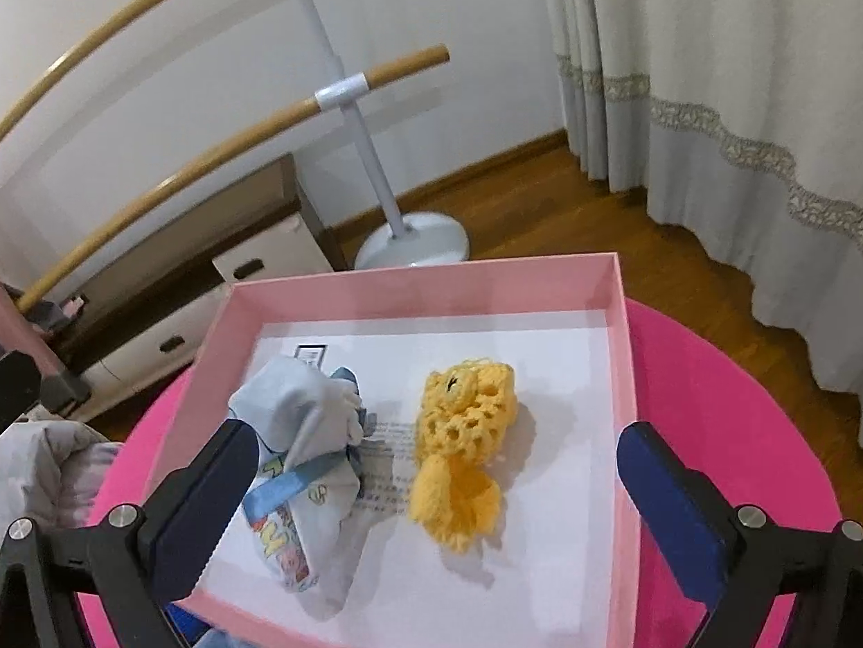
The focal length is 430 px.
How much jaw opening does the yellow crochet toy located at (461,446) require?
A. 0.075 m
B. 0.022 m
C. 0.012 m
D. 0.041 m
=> D
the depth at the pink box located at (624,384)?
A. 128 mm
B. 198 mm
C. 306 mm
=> B
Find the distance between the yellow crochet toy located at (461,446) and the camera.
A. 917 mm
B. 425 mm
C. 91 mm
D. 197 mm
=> D
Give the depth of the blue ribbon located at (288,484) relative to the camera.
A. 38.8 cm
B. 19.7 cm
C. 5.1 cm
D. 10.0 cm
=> B
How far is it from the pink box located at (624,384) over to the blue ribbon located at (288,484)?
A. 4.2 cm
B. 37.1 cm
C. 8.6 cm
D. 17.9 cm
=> D
